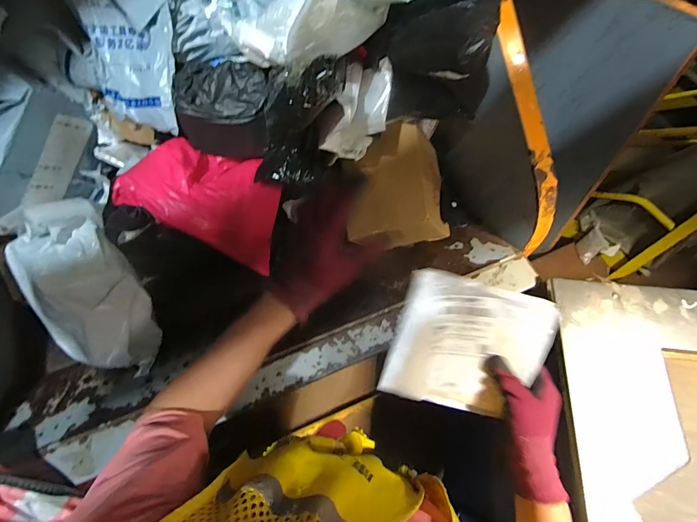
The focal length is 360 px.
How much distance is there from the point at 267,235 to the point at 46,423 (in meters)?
0.474

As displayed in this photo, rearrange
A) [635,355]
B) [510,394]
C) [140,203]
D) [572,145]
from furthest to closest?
[572,145] → [635,355] → [140,203] → [510,394]

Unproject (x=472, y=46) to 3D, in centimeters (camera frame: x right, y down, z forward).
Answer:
(15.7, -27.2, 45.0)

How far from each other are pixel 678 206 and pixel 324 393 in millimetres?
1389

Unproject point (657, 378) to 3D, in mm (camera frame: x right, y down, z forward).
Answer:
(481, 183, 554)

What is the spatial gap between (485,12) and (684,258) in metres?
1.449

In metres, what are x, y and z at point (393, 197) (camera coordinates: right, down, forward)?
(0.085, -0.118, 0.661)

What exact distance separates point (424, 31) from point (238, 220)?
0.382m

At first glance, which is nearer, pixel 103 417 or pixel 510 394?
pixel 510 394

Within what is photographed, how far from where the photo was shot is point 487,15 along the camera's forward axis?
1.394 ft

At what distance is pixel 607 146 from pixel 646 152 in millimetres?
192

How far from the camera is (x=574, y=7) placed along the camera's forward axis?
1.125 meters

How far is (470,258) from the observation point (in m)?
0.693

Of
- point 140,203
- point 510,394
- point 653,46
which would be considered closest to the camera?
point 510,394

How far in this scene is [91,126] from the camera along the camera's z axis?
70.2 cm

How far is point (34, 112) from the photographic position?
60.0cm

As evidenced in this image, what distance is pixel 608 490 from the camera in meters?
0.510

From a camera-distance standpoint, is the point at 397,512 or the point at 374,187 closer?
the point at 397,512

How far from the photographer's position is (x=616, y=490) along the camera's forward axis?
504mm

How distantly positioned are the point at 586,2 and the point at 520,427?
52.04 inches

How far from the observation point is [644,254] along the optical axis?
4.555ft

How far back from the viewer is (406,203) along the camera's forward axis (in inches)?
25.53

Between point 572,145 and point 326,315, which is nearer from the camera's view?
point 326,315
